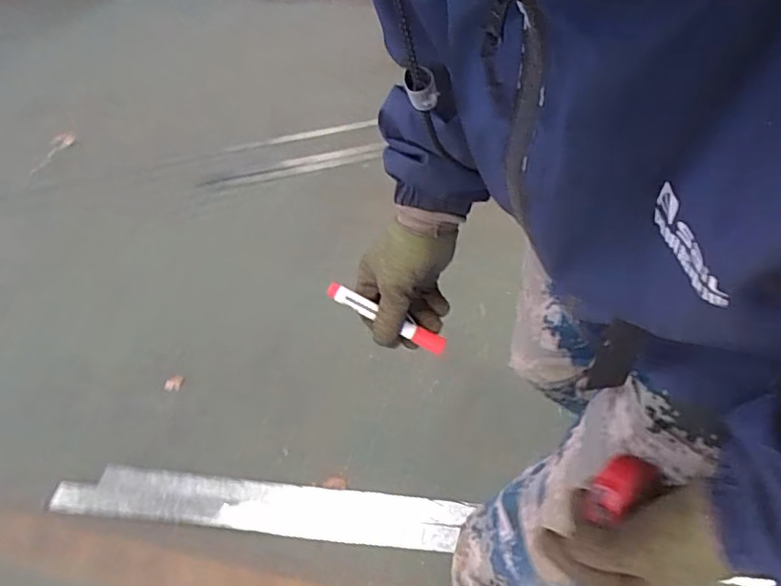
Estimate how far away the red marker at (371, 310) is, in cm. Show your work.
Edges: (327, 289), (444, 349)
Real span parallel to the image plane ≈ 13.4 cm
Span in pixels = √((444 - 327)² + (349 - 289)²) = 131 px
Focal length ≈ 560 px
Depth = focal length × real span / span in pixels = 560 × 13.4 / 131 = 57.3 cm
